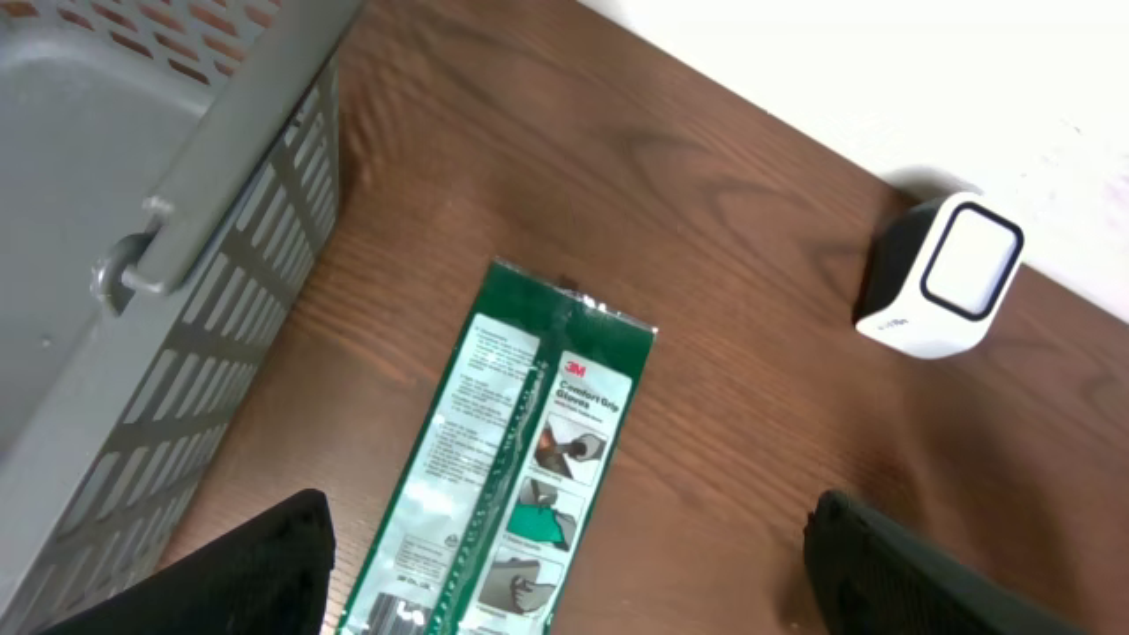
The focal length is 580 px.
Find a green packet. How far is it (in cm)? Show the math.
Location: (487, 514)
Endpoints: (415, 445), (589, 517)
Size in the image = sqrt((589 - 415)**2 + (517 - 445)**2) = 188 px
Actual size ~ 13.5 cm
Depth = focal length * actual size / size in the image = 580 * 13.5 / 188 = 41.6 cm
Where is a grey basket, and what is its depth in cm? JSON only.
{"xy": [170, 187], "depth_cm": 13.6}
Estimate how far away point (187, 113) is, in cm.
37.6
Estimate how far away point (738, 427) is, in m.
0.468
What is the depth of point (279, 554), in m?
0.079
